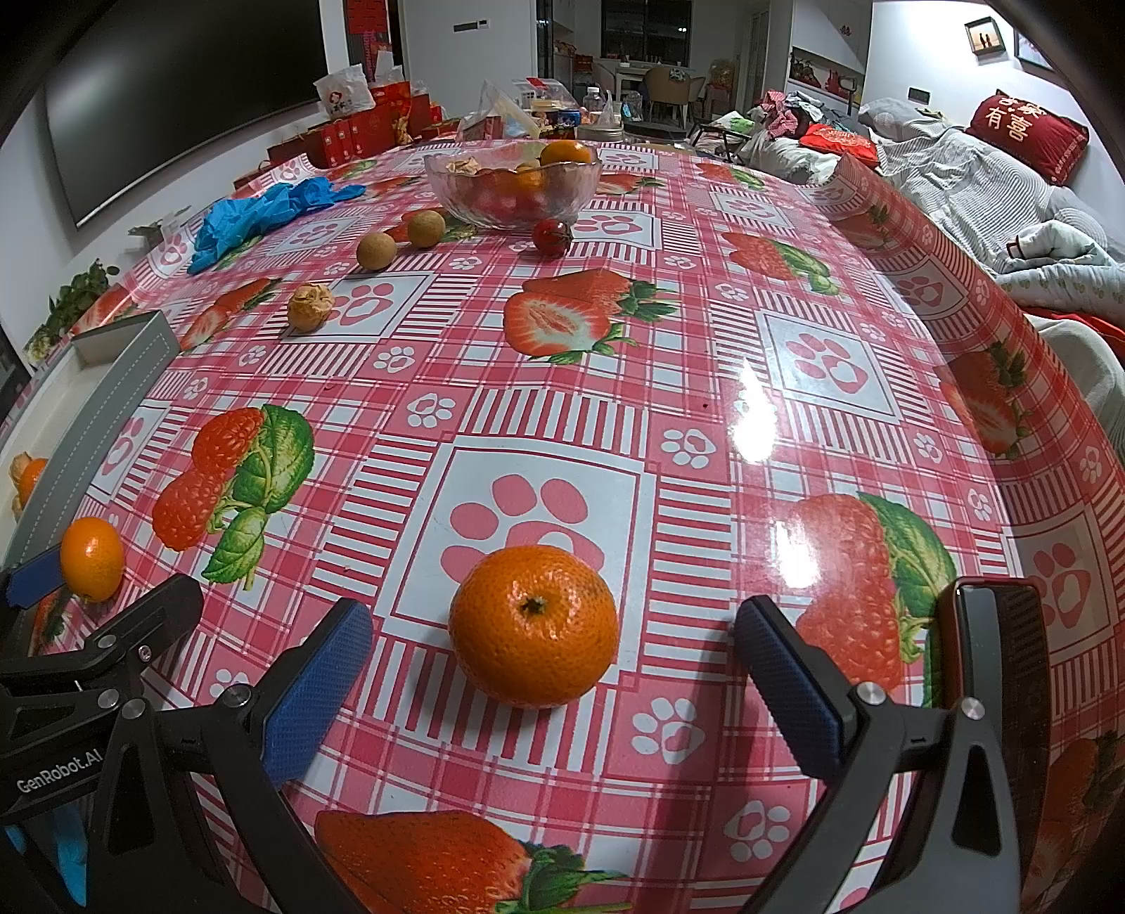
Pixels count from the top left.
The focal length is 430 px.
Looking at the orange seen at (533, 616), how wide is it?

36mm wide.

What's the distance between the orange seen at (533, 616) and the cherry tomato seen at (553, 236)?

Somewhere around 219mm.

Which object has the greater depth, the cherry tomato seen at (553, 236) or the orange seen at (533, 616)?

The cherry tomato is farther.

